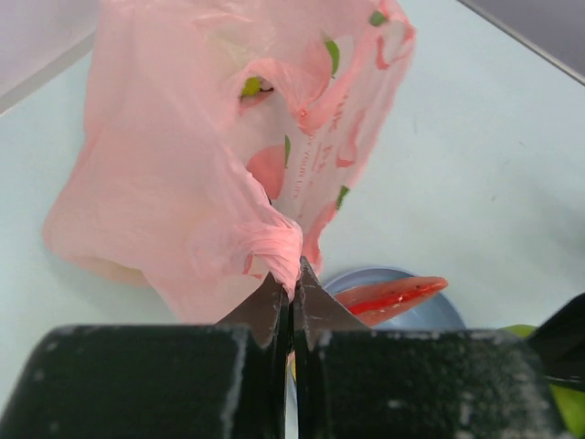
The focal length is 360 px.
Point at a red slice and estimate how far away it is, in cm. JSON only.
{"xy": [375, 304], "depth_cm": 34.6}
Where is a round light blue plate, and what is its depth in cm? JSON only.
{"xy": [435, 313], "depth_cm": 39.1}
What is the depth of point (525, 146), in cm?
49.5
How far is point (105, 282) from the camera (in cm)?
37.7
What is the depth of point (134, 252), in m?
0.39
